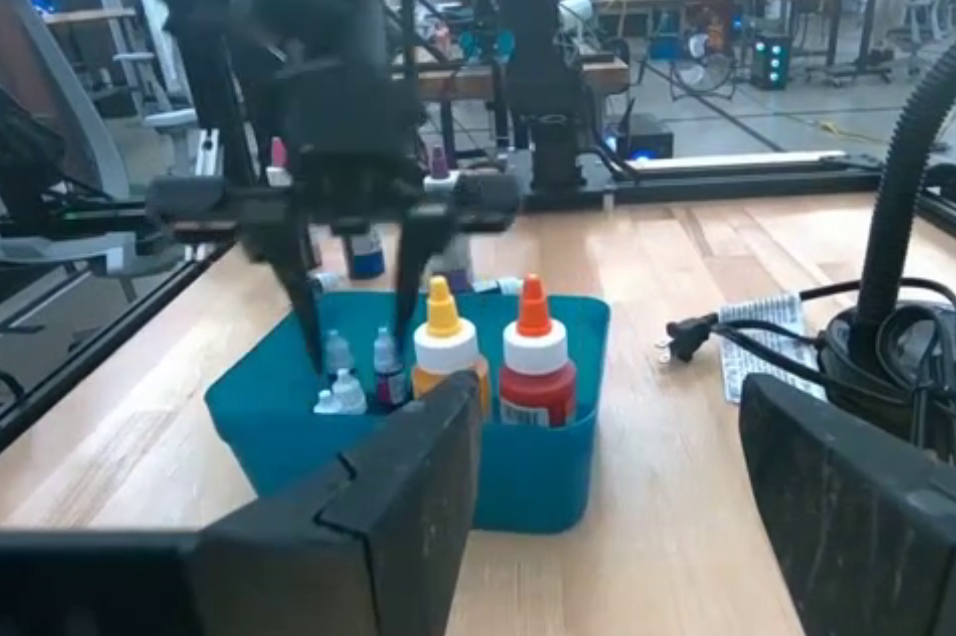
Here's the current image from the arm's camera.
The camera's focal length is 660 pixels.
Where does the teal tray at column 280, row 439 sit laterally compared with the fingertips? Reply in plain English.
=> Approximately 12.8 centimetres to the left.
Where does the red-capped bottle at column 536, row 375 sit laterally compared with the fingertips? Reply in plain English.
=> Approximately 1.7 centimetres to the left.
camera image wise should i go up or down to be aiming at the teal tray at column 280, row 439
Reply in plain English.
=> Shift down.
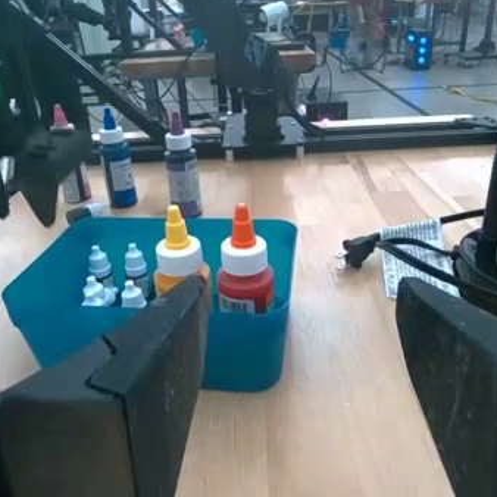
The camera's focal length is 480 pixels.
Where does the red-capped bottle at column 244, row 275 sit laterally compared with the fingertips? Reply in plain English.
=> Approximately 1.9 centimetres to the left.
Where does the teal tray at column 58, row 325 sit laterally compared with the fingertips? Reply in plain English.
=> Approximately 13.1 centimetres to the left.
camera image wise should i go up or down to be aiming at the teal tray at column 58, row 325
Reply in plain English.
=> Shift down.
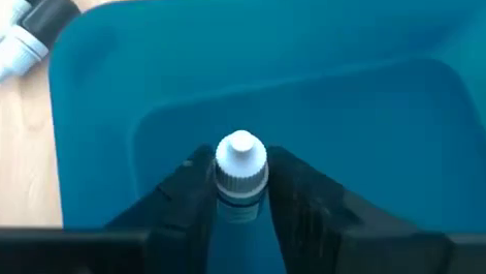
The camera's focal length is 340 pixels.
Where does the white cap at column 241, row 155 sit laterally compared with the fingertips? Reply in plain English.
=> Approximately 0.2 centimetres to the left.
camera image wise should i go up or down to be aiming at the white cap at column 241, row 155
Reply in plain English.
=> Shift up.
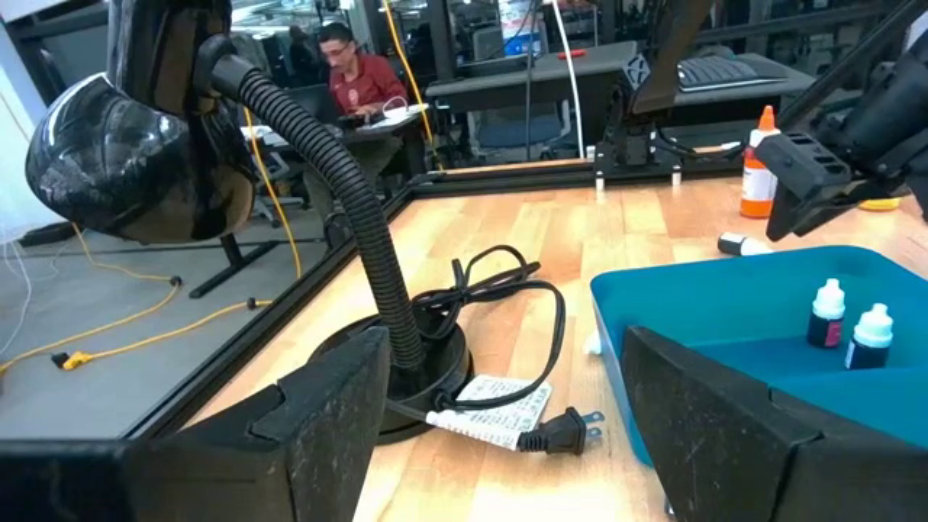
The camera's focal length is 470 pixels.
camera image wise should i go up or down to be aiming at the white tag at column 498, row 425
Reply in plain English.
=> Shift down.
